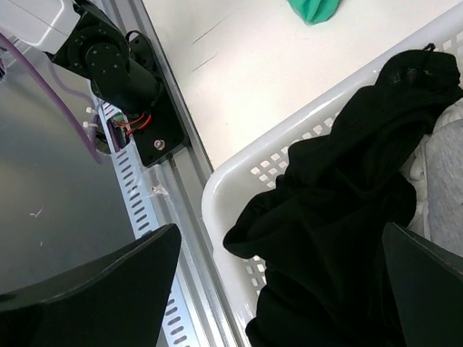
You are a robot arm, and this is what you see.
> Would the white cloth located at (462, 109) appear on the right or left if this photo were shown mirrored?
left
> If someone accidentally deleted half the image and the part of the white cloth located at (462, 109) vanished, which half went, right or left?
right
